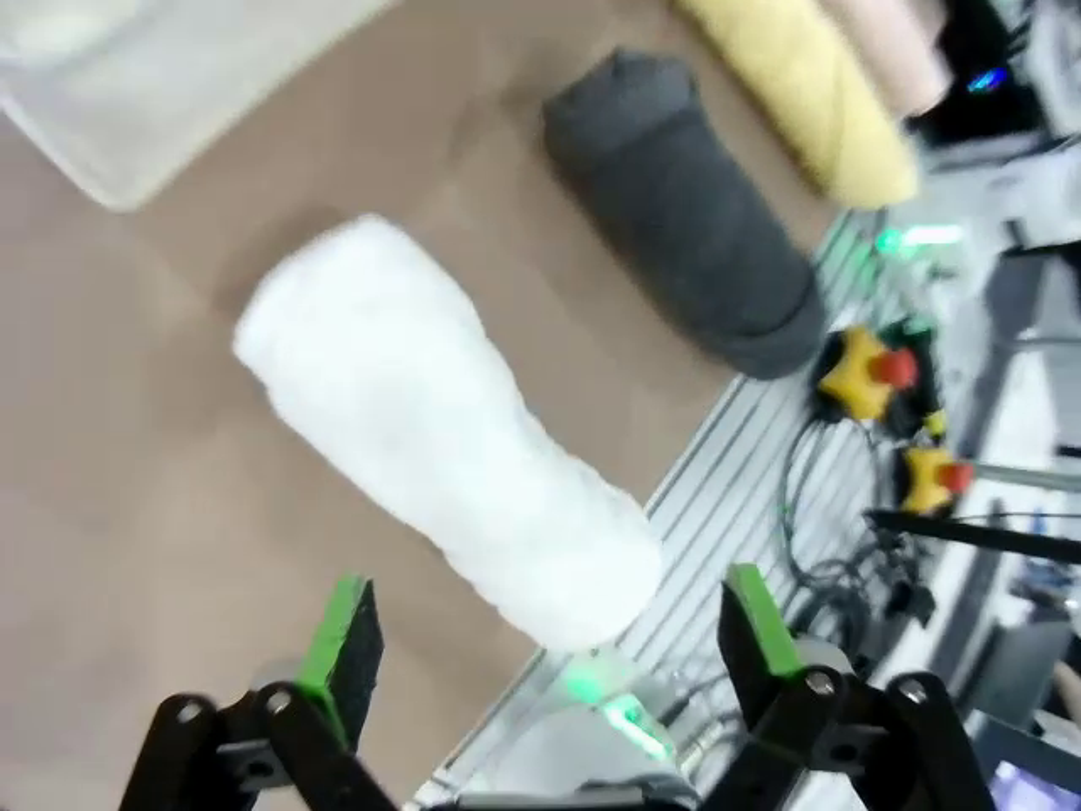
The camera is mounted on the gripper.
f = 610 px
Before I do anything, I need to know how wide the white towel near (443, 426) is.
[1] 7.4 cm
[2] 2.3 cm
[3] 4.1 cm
1
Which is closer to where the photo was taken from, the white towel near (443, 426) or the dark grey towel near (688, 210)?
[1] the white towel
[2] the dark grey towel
1
